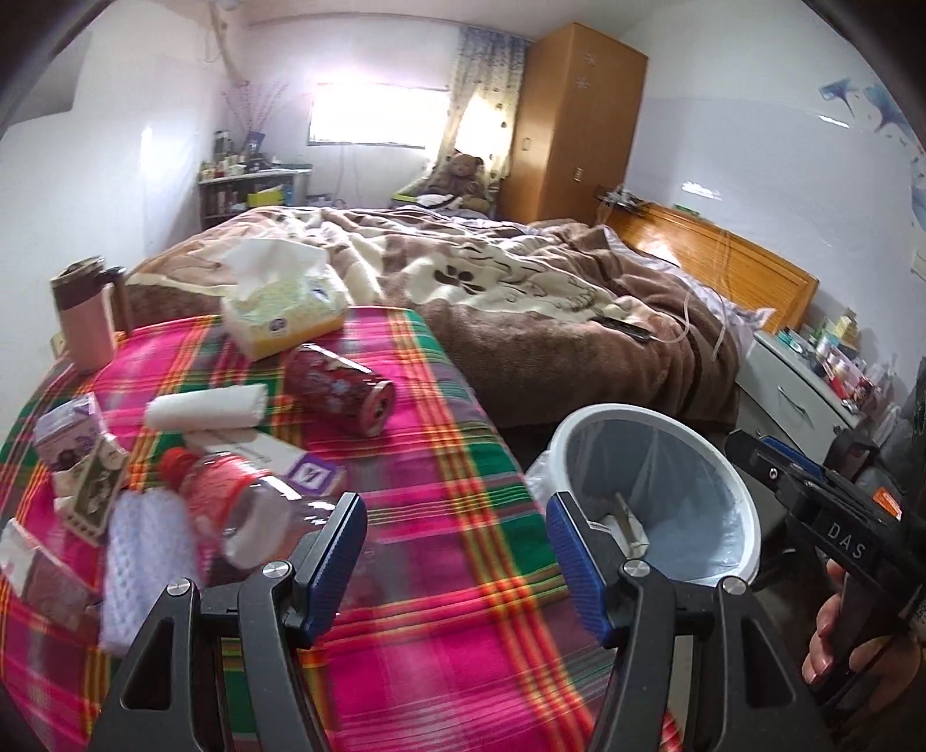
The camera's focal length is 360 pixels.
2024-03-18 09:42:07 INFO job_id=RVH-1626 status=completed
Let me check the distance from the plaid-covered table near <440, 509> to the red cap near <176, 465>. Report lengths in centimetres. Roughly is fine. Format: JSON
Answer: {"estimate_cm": 18}
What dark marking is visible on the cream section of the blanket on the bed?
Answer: A paw print
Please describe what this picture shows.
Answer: The picture shows a bedroom with a table holding assorted items in the foreground, a waste bin beside it, a blanket-covered bed behind, and gripper jaws at the lower edge.
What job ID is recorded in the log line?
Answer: RVH-1626
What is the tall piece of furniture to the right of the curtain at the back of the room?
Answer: It is a wooden wardrobe.
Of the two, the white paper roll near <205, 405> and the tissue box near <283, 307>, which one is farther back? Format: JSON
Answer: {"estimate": "tissue box"}
